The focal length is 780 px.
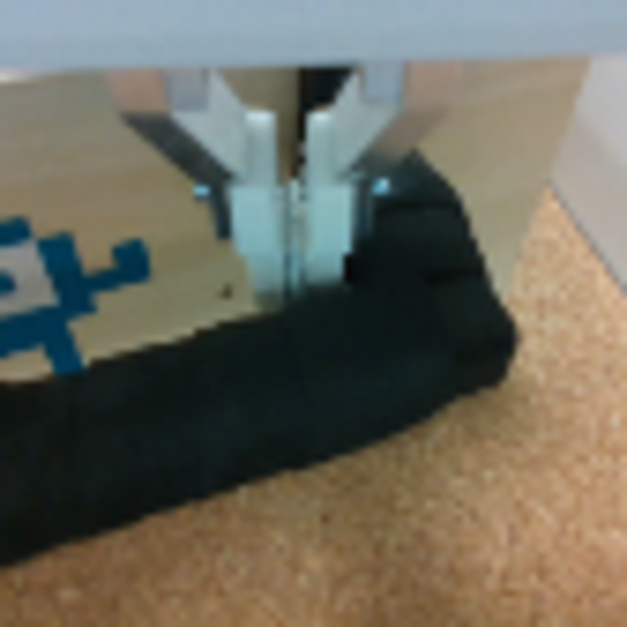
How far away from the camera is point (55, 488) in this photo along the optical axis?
0.172m

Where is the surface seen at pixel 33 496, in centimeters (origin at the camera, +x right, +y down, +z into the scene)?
(-6.2, 3.9, 17.1)

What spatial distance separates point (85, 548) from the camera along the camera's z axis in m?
0.275

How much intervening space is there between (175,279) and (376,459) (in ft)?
0.388

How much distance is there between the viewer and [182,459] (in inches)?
6.92

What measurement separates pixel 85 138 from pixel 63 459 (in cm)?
7.1

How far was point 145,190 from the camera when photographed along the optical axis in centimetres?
19.3

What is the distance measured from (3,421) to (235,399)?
0.050 metres

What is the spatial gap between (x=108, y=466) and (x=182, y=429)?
18mm

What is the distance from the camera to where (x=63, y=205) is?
7.40 inches

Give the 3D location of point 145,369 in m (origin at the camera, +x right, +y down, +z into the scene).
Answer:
(-0.040, 0.013, 0.179)

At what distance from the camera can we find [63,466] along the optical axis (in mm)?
172

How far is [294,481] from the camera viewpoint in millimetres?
292

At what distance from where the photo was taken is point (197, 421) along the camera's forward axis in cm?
17.5

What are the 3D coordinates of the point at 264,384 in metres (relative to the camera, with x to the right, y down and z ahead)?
(-0.013, 0.016, 0.177)

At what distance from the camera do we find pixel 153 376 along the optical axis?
17.7 cm

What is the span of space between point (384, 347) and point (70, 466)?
0.244 feet
